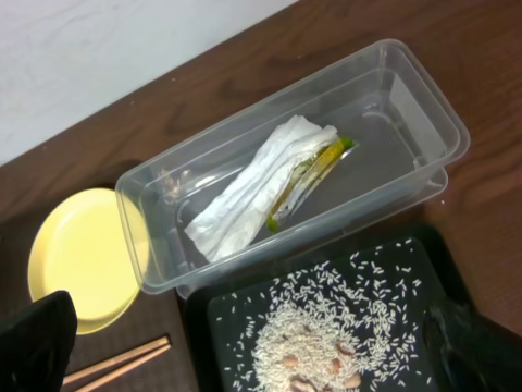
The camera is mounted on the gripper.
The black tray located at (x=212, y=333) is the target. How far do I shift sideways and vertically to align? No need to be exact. left: 38 millimeters / down: 238 millimeters
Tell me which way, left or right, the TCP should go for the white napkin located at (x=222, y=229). left
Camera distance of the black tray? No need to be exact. 399 millimeters
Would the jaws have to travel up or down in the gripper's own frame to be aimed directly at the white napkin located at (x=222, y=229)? down
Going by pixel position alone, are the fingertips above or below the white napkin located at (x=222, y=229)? below
